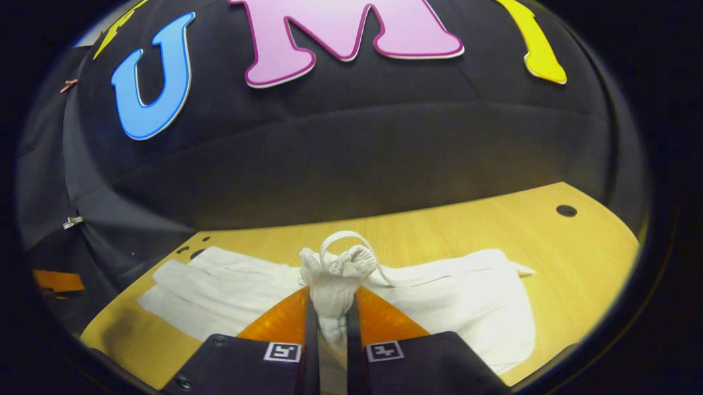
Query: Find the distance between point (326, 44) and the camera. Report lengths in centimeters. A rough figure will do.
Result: Approx. 26 cm
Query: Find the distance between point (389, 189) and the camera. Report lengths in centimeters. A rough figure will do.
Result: Approx. 43 cm
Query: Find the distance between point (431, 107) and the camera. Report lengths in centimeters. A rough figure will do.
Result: Approx. 33 cm
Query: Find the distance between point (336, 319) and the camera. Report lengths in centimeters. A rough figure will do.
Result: Approx. 10 cm
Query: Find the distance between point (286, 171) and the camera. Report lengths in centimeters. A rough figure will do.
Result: Approx. 43 cm
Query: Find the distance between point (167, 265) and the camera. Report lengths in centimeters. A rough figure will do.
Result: Approx. 36 cm
